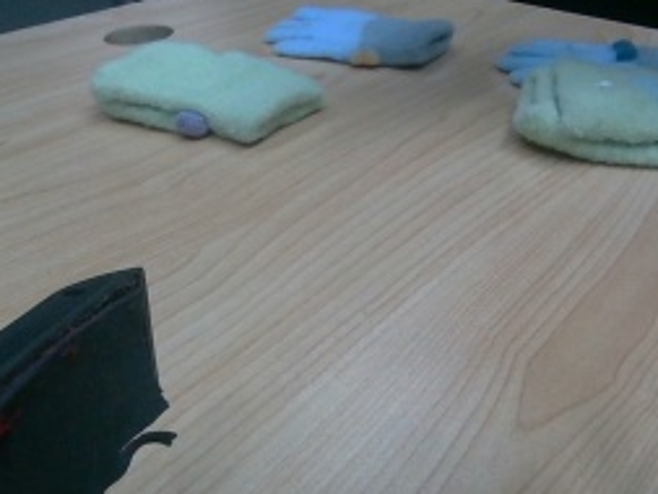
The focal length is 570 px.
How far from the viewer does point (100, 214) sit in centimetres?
24.1

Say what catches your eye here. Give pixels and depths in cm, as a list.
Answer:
- gloves [630,118]: 24.0 cm

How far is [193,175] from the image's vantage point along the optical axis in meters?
0.262

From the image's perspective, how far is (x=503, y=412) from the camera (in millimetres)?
148

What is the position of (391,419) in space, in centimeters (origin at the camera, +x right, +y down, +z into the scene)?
(1.7, 4.7, 14.9)

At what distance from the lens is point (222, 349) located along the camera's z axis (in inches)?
6.85

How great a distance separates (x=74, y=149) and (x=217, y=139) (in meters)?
0.069

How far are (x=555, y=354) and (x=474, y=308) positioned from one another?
0.030 metres

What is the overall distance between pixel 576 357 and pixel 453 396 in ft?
0.134

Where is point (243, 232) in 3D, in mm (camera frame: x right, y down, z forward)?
(-33, -5, 224)

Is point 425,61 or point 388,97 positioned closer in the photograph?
point 388,97

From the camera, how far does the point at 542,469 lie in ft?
0.437

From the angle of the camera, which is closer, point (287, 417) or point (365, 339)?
point (287, 417)

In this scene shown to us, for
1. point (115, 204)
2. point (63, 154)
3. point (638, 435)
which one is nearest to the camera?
point (638, 435)

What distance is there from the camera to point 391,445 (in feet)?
0.467

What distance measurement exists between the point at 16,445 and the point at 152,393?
0.028m

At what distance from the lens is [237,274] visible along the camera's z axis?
20.3 centimetres

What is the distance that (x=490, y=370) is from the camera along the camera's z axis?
0.160 meters
